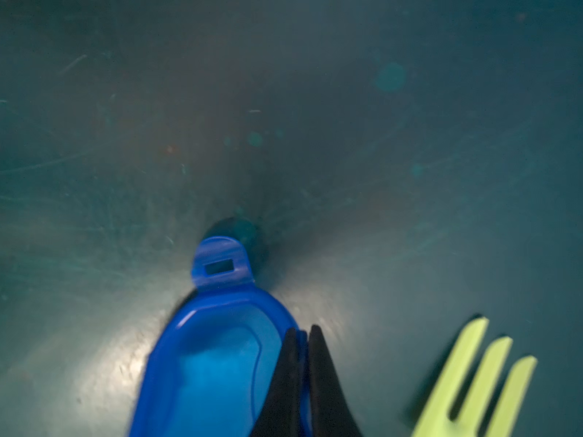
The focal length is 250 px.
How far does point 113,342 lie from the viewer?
0.135m

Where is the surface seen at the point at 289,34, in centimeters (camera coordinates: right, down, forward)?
(-0.1, -9.4, 12.8)

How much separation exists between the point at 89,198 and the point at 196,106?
0.068 meters

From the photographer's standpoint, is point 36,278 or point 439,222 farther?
point 439,222

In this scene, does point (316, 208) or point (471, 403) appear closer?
point (316, 208)

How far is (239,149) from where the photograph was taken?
13.2 cm

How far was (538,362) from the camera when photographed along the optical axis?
0.590 ft

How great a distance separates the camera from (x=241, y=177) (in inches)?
5.27

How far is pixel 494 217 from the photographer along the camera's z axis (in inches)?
6.35

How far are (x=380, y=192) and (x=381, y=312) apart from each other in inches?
2.78

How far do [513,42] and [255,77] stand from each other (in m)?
0.169

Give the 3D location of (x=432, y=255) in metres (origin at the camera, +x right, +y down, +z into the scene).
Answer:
(0.091, 0.022, 0.157)

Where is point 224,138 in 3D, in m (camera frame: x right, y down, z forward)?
(-0.036, -0.040, 0.130)

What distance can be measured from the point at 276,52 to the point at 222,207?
0.083m

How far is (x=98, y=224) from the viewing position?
126 mm

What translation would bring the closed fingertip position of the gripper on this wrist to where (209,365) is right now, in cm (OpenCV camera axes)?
(-4.5, 2.3, 3.1)

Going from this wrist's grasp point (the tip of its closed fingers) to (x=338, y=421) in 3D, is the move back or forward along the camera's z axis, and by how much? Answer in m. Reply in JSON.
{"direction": "back", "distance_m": 0.038}

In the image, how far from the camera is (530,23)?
15.0 cm

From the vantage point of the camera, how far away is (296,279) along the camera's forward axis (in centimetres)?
14.5

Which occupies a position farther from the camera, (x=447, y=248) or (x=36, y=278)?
(x=447, y=248)

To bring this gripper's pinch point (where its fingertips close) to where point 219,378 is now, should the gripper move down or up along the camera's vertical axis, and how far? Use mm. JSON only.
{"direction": "down", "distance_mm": 30}

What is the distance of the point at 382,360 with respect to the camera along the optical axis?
6.30 inches

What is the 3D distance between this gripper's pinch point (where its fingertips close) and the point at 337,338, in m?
0.065

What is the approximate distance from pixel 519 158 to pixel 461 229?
6.1 centimetres
